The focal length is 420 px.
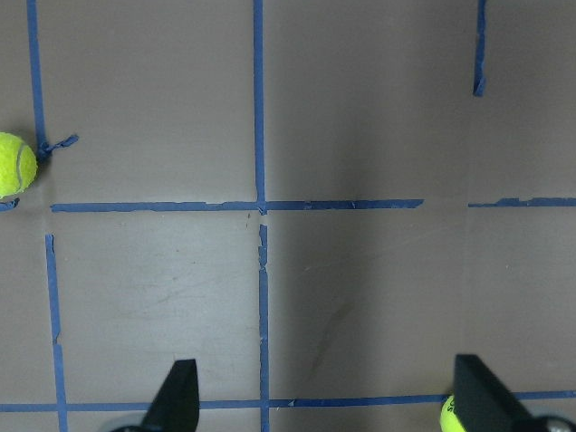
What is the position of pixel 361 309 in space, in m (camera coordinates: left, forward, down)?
(-0.088, 0.498, 0.111)

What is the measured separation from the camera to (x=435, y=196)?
1.587ft

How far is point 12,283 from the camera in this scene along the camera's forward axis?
19.13 inches

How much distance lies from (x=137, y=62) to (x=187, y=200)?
0.16m

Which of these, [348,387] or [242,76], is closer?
[242,76]

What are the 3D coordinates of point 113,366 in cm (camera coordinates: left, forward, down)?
(20.8, 50.0, 17.9)

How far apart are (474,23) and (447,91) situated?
0.255ft

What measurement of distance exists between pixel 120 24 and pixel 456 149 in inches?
15.60

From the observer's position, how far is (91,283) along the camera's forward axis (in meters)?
0.49

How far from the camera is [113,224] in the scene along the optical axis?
48.0 centimetres

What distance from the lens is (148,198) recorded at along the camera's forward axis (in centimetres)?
47.8

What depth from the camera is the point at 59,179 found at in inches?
18.63

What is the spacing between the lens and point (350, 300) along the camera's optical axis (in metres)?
0.50

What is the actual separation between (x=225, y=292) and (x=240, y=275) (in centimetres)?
2.7

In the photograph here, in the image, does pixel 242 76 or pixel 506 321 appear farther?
pixel 506 321

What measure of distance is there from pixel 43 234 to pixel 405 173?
1.372 ft

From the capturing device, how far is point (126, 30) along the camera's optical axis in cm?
45.5

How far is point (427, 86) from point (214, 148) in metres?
0.25

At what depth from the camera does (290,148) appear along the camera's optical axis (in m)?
0.47

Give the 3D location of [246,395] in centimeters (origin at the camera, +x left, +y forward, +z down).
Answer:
(5.0, 50.8, 21.7)
